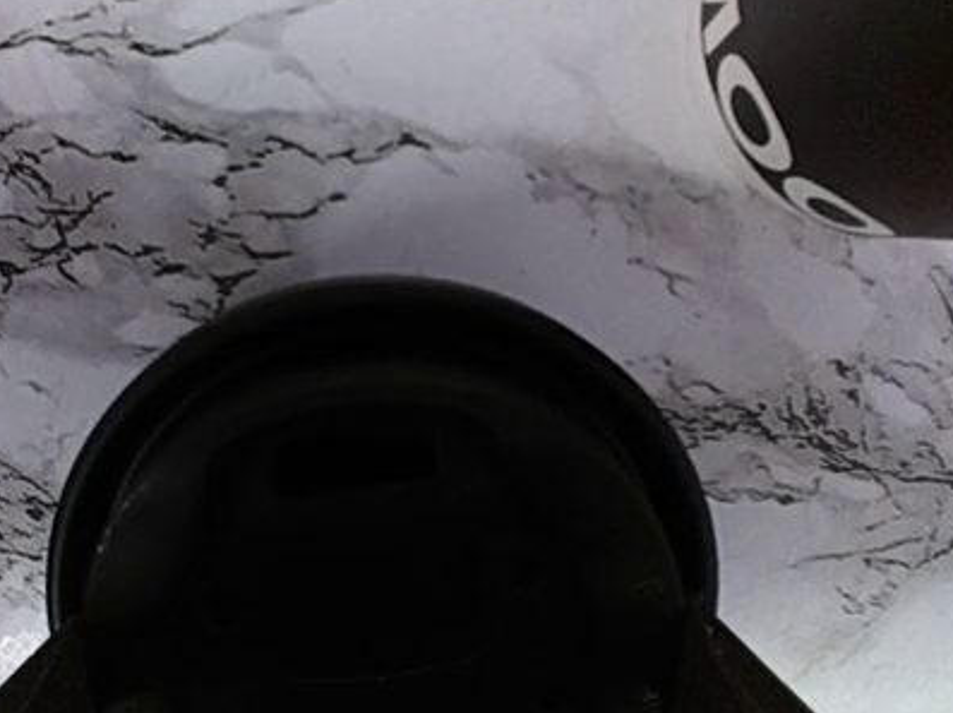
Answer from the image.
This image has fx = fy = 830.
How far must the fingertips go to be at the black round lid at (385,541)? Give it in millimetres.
20 mm.
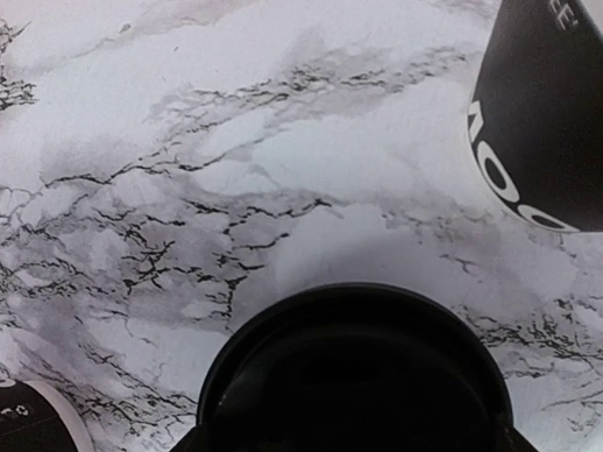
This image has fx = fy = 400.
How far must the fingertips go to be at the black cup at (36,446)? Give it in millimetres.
105 mm.
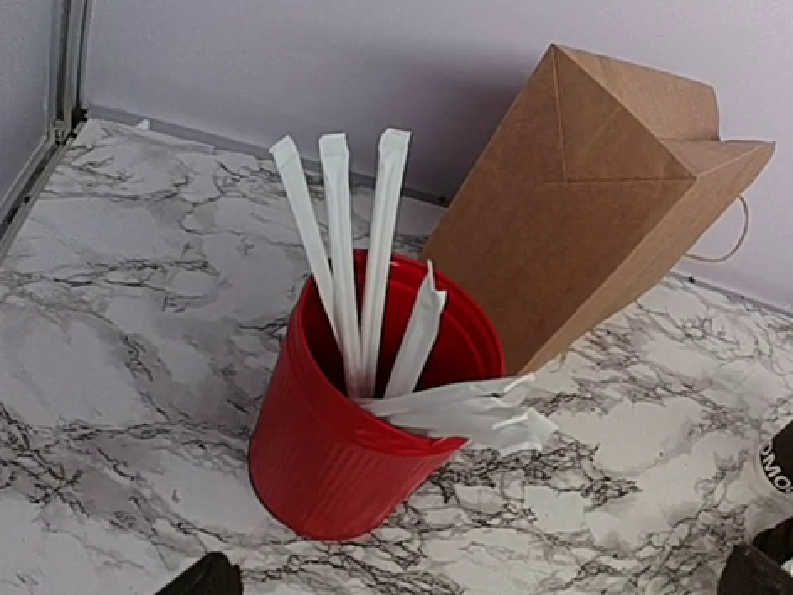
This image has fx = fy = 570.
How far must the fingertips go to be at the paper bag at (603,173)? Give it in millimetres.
262 mm.
